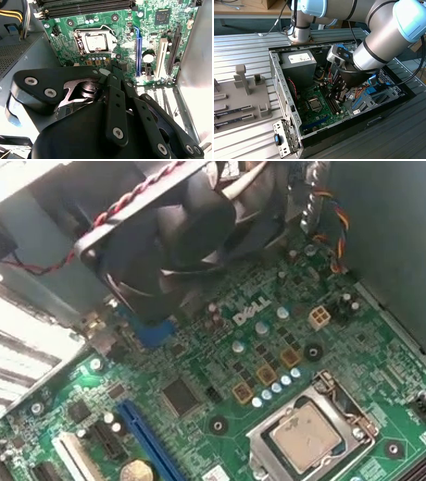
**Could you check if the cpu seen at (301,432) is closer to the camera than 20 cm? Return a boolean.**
False

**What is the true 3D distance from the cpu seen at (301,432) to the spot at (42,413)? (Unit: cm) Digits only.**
15.7

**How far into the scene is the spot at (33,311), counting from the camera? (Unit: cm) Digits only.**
21.1

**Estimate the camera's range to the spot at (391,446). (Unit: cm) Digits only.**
23.7

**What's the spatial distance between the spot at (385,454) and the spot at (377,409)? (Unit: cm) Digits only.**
2.6

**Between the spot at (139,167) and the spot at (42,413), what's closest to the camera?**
spot at (139,167)

